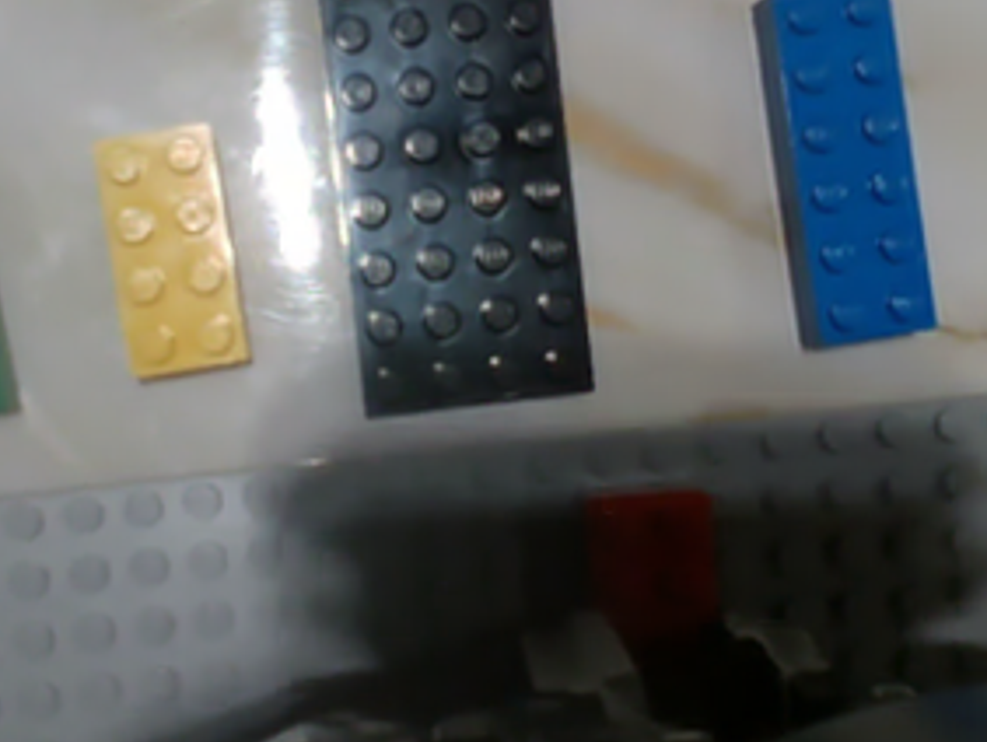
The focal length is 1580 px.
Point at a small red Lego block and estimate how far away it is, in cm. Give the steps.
Position in the image: (656, 582)
Edges: (647, 491), (659, 637)
Apparent span = sqrt((659 - 647)^2 + (637 - 491)^2) = 146 px
True span: about 2.0 cm
Distance from the camera = focal length * true span / apparent span = 1580 * 2.0 / 146 = 21.6 cm
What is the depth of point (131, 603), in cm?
21.5
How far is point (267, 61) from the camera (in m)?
0.218
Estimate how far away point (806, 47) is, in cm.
21.4
